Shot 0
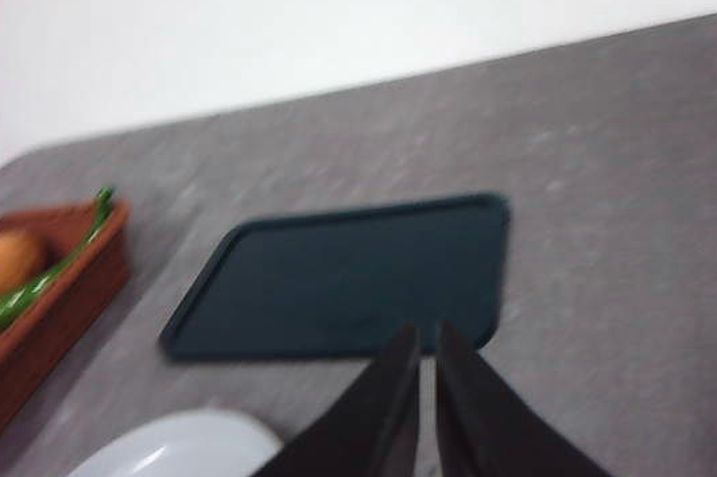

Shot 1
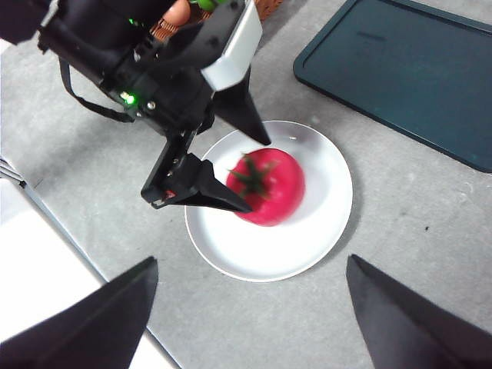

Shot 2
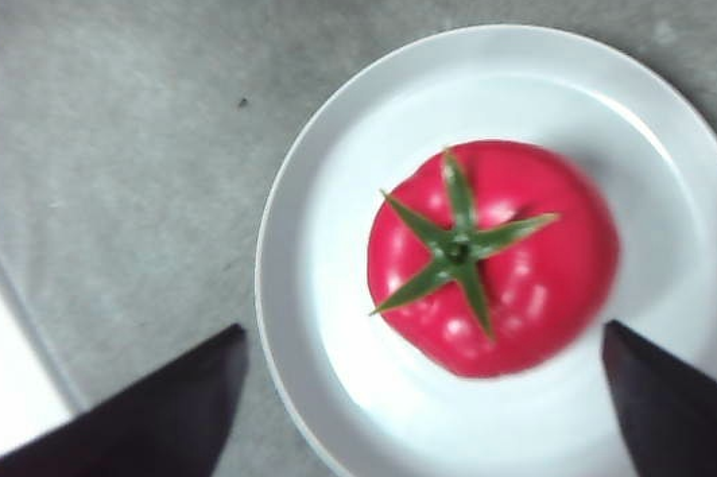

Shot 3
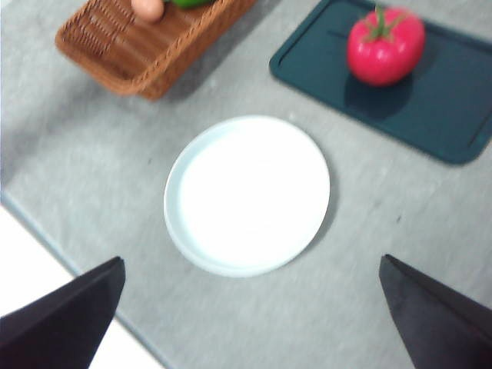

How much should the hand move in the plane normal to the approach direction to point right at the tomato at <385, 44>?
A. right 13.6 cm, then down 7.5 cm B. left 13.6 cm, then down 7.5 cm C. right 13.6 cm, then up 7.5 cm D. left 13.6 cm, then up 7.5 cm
C.

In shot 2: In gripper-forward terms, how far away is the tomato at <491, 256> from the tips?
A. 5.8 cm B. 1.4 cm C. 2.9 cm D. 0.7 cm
A.

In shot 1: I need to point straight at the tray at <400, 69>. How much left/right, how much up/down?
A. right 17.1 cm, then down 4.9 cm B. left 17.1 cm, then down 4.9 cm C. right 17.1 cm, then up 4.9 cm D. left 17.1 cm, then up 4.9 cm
C.

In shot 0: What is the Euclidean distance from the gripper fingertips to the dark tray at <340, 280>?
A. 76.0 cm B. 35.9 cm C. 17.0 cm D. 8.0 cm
B.

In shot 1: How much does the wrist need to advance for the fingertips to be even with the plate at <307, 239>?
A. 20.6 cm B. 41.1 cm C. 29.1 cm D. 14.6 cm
A.

